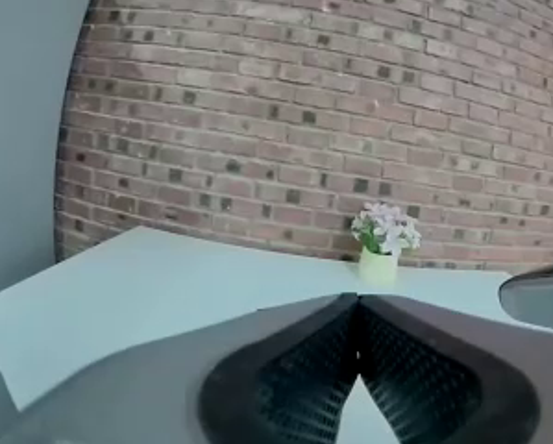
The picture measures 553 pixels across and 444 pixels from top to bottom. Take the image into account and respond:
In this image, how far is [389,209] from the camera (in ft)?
2.213

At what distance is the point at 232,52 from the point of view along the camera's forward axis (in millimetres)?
690

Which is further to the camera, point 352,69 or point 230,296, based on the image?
point 352,69

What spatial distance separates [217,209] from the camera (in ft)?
2.649

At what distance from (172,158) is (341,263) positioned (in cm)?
55.2

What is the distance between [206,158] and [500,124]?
2.938 ft

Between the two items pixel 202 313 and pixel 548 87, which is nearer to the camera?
pixel 202 313

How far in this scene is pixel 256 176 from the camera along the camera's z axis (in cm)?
77.0

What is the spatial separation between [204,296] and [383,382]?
48.9cm

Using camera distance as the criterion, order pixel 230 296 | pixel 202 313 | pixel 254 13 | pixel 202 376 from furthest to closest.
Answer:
pixel 254 13, pixel 230 296, pixel 202 313, pixel 202 376

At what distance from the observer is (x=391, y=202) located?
74.6 cm

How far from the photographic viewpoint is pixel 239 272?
0.658m

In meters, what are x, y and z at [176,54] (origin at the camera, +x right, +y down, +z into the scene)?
(-0.304, -0.452, 0.710)

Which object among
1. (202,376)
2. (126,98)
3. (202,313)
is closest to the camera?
(202,376)

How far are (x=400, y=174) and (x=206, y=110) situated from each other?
0.573 metres

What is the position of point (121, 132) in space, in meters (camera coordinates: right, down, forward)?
(-0.467, -0.243, 0.787)

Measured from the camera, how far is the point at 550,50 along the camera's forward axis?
1.756ft

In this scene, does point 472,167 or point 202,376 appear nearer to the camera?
point 202,376

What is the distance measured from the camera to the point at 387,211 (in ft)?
2.198

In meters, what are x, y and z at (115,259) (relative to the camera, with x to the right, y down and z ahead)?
(-0.350, 0.089, 0.610)

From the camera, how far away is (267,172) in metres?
0.764

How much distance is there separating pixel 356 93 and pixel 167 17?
597 millimetres

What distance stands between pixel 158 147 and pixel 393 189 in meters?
0.679
